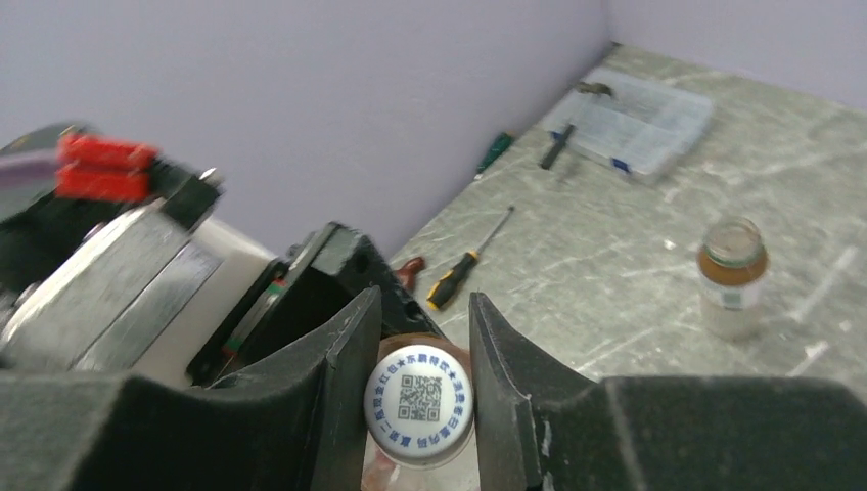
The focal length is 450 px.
How much left-right adjustment before the fingers are lined up with the short bottle at (732,260)? A rough figure will do. Use a full sentence. Measured left/right from the fingertips, the short bottle at (732,260) sits 24cm right.
Robot self-check: advance 7cm in gripper direction; still short of the short bottle at (732,260)? True or false? true
Am I, at my fingertips, closer than 5.9cm to the white cap at (419,389)? True or false? true
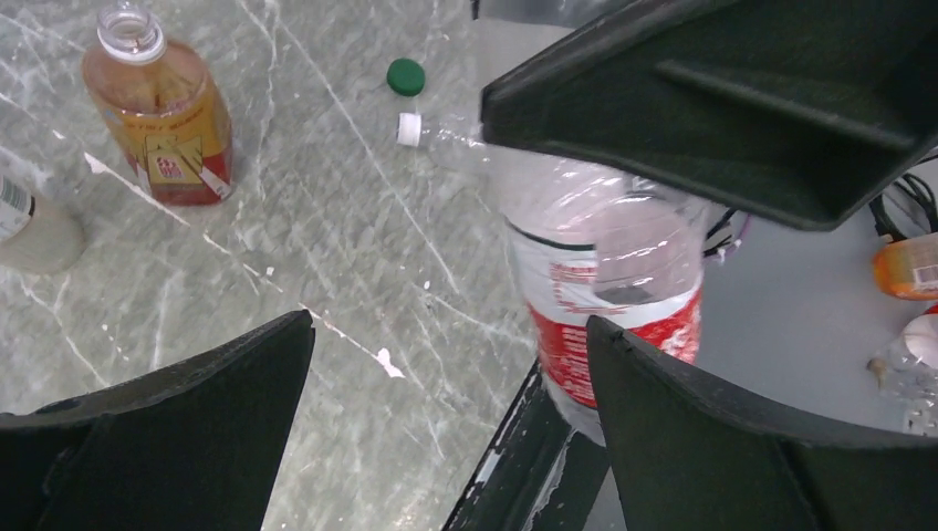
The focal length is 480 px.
How much left-right adjustment before the fingers are lined up with the short bottle at (154,93)? A rough figure will do. Use a full sentence. Measured left/right from the fingertips, the short bottle at (154,93) sits 18cm left.
Robot self-check: advance 10cm in gripper direction; still short of the short bottle at (154,93)? True or false? true
